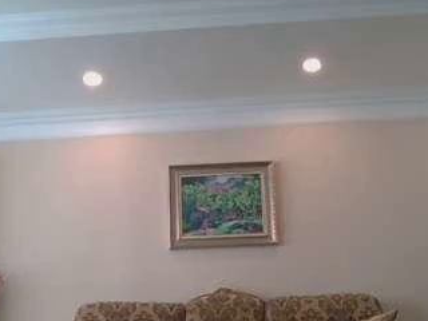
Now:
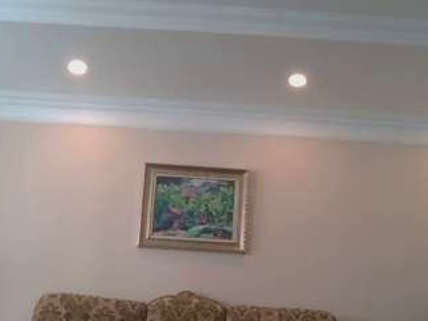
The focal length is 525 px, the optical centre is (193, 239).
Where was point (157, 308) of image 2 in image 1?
[195, 307]
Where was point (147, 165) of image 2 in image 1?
[171, 167]
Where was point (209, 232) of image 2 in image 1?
[239, 227]
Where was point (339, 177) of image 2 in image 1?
[365, 158]
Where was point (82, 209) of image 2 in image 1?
[111, 218]
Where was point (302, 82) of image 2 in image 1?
[317, 66]
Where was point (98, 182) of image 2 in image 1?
[124, 190]
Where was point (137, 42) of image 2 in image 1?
[147, 46]
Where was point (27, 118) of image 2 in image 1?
[49, 135]
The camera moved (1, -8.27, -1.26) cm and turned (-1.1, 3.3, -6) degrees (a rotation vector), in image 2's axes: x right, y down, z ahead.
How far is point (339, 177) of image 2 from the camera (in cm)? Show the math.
Same point in image 1: (365, 158)
Lens distortion: small
Corrected for the turn = (365, 158) rotated by (1.1, -3.3, 6) degrees = (340, 166)
Shift in y = 166 - 177 = -11 px
Pixels from centre = 166 - 239 = -73 px
Depth = (focal length · move down - pixels from centre · move ahead) / shift = (525 · (-8.27) - (-73) · (-1.26)) / (-11) = (-4341.75 - 91.98) / (-11) = -4433.73 / (-11) = 403.1 cm
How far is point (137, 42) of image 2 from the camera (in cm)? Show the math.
Same point in image 1: (147, 46)
Lens distortion: small
Corrected for the turn = (147, 46) rotated by (1.1, -3.3, 6) degrees = (137, 28)
Shift in y = 28 - 42 = -14 px
Pixels from centre = 28 - 239 = -211 px
Depth = (focal length · move down - pixels from centre · move ahead) / shift = (525 · (-8.27) - (-211) · (-1.26)) / (-14) = (-4341.75 - 265.86) / (-14) = -4607.61 / (-14) = 329.1 cm
